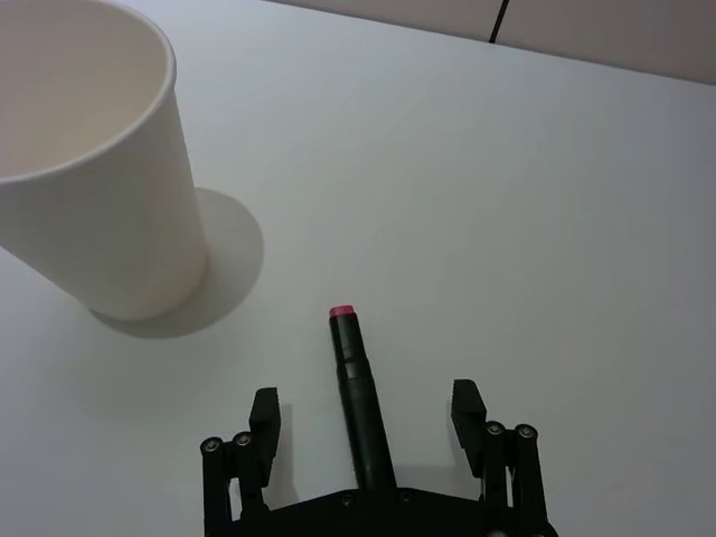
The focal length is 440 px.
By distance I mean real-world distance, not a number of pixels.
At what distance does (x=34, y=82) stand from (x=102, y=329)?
0.387 ft

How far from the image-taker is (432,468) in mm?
204

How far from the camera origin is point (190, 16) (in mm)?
348

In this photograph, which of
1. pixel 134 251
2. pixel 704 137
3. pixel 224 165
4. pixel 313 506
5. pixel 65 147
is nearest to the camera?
pixel 313 506

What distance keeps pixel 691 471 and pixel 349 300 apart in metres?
0.191

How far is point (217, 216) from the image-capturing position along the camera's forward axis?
26.3 centimetres

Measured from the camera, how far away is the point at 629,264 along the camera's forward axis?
10.44 inches

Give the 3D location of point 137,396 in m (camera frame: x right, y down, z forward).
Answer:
(-0.106, 0.062, 0.212)

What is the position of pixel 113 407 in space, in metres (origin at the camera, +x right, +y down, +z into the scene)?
(-0.116, 0.067, 0.209)

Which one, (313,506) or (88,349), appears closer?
(313,506)

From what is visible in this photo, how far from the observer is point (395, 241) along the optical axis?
26.3 centimetres

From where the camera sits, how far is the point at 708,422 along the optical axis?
0.226 m

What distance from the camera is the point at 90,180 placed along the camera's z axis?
128 millimetres

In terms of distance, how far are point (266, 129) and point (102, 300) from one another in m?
0.159

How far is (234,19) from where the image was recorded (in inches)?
13.74

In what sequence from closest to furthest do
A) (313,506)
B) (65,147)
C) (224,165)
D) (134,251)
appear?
1. (313,506)
2. (134,251)
3. (65,147)
4. (224,165)

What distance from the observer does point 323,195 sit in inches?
10.85

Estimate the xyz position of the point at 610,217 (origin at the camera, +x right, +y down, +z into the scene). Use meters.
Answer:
(0.163, -0.033, 0.281)

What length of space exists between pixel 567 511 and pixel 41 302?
0.923 ft

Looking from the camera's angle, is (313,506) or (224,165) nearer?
(313,506)

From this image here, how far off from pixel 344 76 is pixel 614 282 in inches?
9.08

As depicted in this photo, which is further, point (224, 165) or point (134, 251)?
point (224, 165)

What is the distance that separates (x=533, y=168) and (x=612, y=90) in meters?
0.109
